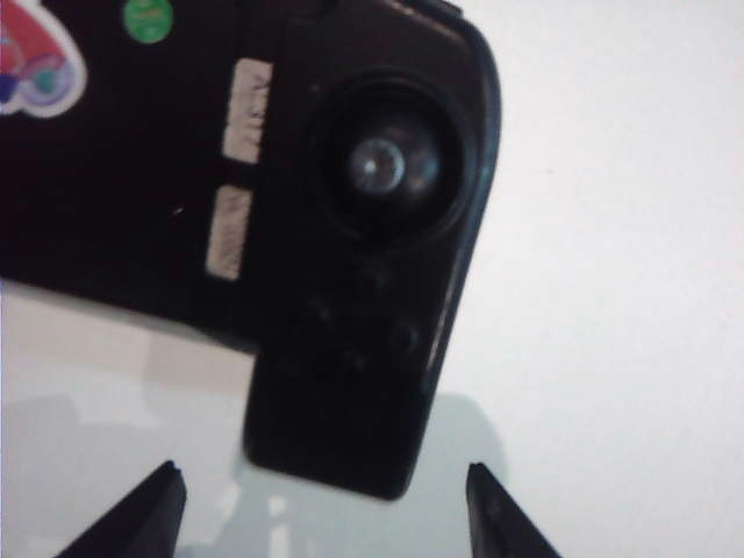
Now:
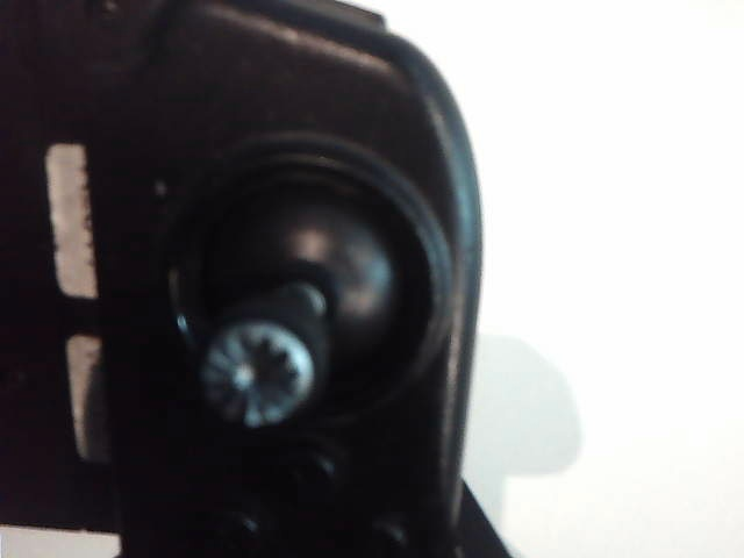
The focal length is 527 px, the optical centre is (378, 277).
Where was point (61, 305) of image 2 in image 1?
[219, 163]
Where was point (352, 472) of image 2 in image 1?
[392, 293]
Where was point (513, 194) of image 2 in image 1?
[516, 153]
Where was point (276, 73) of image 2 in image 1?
[391, 31]
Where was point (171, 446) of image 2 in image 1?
[278, 262]
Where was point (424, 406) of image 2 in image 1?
[444, 254]
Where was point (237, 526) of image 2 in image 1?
[314, 317]
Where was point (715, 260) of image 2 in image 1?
[650, 220]
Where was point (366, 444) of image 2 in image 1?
[404, 275]
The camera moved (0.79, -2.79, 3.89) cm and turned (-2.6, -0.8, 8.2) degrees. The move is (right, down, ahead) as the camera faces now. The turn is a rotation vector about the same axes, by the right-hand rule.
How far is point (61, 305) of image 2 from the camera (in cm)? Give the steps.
Same point in image 1: (219, 163)
Lens distortion: small
Without the rotation = (219, 163) rotated by (2.6, 0.8, -8.2) degrees = (209, 162)
Shift in x = 209 - 61 = 148 px
Pixels from centre = 209 - 378 = -169 px
Depth = (focal length * move right - pixels from centre * move ahead) / shift = (527 * 0.79 - (-169) * 3.89) / 148 = (416.33 - (-657.41)) / 148 = 1073.74 / 148 = 7.3 cm
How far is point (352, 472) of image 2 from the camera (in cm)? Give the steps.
Same point in image 1: (392, 293)
Lens distortion: small
Without the rotation = (392, 293) rotated by (2.6, 0.8, -8.2) degrees = (400, 266)
Shift in y = 266 - 472 = -206 px
Pixels from centre = 266 - 277 = -11 px
Depth = (focal length * move down - pixels from centre * move ahead) / shift = (527 * (-2.79) - (-11) * 3.89) / (-206) = (-1470.33 - (-42.79)) / (-206) = -1427.54 / (-206) = 6.9 cm
